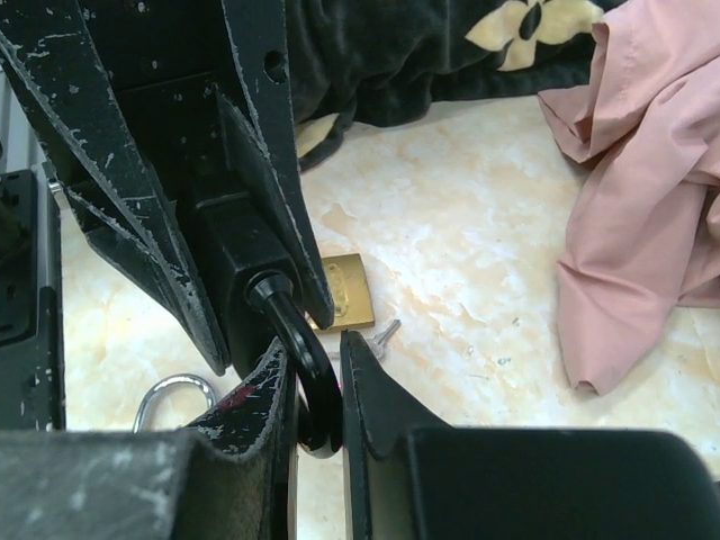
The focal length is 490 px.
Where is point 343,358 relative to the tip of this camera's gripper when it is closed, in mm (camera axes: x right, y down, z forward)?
(6, 1, -25)

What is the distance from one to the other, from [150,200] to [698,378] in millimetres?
395

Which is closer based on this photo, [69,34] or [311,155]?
[69,34]

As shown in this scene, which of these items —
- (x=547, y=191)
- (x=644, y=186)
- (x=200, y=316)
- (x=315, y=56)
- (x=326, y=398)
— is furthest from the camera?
(x=547, y=191)

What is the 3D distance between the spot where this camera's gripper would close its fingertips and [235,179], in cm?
5.8

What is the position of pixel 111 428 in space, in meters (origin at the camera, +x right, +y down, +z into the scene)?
(-0.175, 0.111, 0.333)

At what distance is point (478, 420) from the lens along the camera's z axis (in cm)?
33.8

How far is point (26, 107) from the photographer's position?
0.127 m

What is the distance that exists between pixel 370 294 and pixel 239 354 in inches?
10.37

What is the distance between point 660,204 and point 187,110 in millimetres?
338

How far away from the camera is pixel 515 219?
0.452 meters

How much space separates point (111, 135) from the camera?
0.403ft

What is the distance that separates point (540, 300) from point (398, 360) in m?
0.130

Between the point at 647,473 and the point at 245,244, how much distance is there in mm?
114

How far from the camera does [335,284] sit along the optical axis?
0.385 metres

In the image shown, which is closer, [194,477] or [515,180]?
[194,477]

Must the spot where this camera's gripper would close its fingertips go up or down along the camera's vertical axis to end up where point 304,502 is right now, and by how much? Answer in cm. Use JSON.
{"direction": "down", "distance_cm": 12.5}

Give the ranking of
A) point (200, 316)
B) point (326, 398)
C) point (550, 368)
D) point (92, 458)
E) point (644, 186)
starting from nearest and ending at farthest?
point (92, 458) → point (326, 398) → point (200, 316) → point (644, 186) → point (550, 368)

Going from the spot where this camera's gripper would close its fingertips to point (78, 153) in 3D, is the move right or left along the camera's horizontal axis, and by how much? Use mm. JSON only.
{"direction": "left", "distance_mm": 62}

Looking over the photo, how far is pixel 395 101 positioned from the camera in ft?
1.690

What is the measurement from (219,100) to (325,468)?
24.3cm

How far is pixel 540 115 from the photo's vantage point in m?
0.549

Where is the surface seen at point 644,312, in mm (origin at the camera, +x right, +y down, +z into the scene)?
(207, 31, 361)

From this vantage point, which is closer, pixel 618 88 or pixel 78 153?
pixel 78 153

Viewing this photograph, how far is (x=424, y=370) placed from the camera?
1.178ft

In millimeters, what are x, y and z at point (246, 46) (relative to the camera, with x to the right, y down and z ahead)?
(-32, -63, 135)

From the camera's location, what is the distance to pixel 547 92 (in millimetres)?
562
